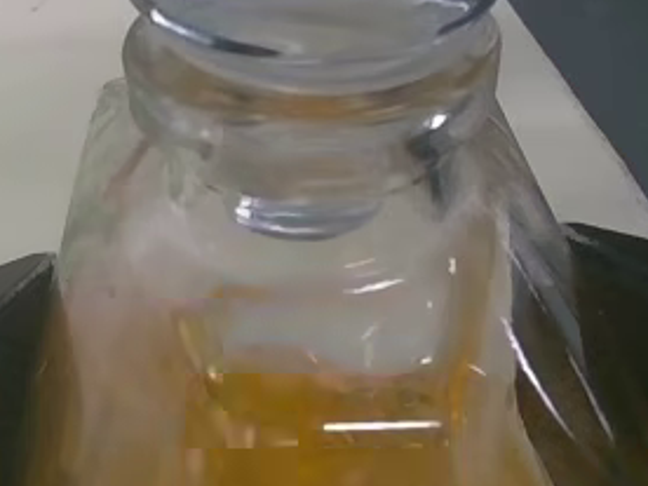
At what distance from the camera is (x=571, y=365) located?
86mm

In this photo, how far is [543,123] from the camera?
1.045 ft

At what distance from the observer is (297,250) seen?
0.086m

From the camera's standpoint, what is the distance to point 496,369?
0.087 meters

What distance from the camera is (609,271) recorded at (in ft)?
0.283

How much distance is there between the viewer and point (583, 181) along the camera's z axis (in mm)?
295
